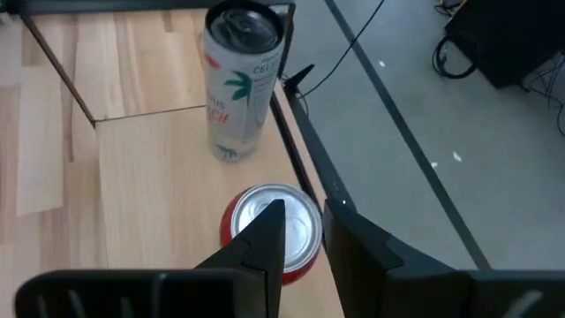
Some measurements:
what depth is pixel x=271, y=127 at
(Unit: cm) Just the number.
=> 35.7
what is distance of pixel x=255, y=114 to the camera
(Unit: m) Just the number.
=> 0.248
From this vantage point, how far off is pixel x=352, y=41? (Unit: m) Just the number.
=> 1.889
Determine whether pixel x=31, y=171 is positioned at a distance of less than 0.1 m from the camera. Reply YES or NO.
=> NO
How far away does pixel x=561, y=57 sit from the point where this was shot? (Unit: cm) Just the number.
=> 211.2
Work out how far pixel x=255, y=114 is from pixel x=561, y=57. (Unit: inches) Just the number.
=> 114.7
